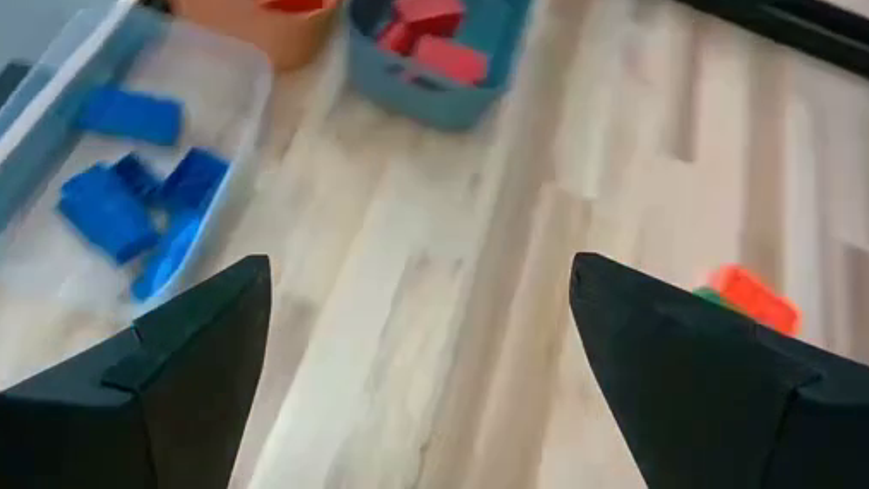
Question: Suppose a robot drags the blue block at (125, 114) a little to the right. Relative to the image, is that toward the centre or away from the centre?
A. toward the centre B. away from the centre
Answer: A

Question: If this photo were flipped top to bottom, which half would the blue block at (125, 114) appear in, right or left?
A. right B. left
Answer: B

